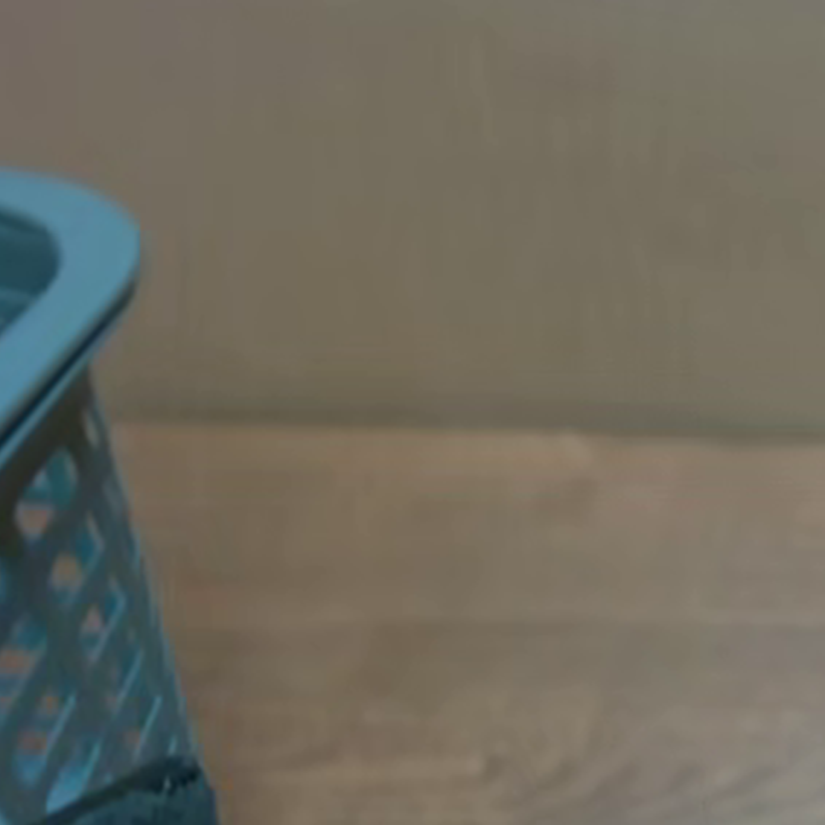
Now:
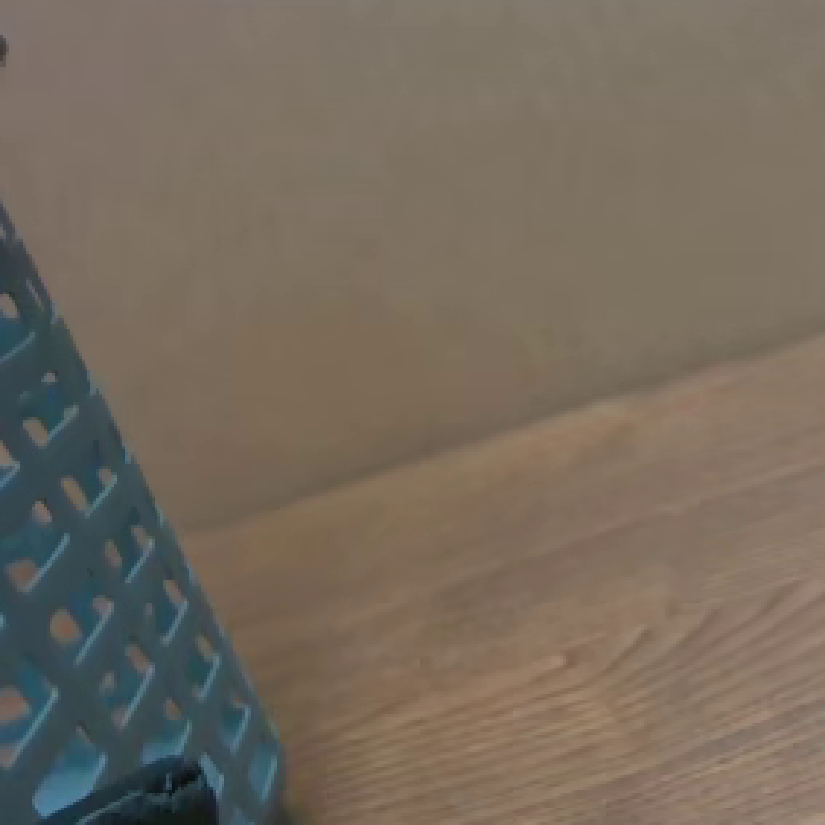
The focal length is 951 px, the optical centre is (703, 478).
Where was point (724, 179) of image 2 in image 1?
[761, 285]
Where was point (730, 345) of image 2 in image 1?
[710, 422]
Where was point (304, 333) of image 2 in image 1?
[299, 280]
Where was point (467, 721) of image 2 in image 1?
[384, 806]
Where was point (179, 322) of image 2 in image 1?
[170, 226]
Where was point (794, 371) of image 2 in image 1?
[761, 484]
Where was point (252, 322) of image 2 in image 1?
[248, 252]
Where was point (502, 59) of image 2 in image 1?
[588, 106]
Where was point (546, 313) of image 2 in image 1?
[548, 340]
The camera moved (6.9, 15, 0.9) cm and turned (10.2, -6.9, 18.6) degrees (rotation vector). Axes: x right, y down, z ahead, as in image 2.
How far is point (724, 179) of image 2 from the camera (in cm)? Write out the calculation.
Match in image 1: (761, 285)
Lens distortion: small
Corrected for the turn = (761, 285) rotated by (-10.2, 6.9, -18.6) degrees = (836, 426)
Disparity in y = 426 - 179 = 247 px
Pixels from centre = 426 - 478 = -52 px
Depth = (focal length · move down - pixels from centre · move ahead) / disparity = (951 · 15 - (-52) · 0.9) / 247 = (14265 - (-46.8)) / 247 = 14311.8 / 247 = 57.9 cm
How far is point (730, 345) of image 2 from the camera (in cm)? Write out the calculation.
Match in image 1: (710, 422)
Lens distortion: small
Corrected for the turn = (710, 422) rotated by (-10.2, 6.9, -18.6) degrees = (833, 571)
Disparity in y = 571 - 345 = 226 px
Pixels from centre = 571 - 478 = 93 px
Depth = (focal length · move down - pixels from centre · move ahead) / disparity = (951 · 15 - 93 · 0.9) / 226 = (14265 - 83.7) / 226 = 14181.3 / 226 = 62.7 cm
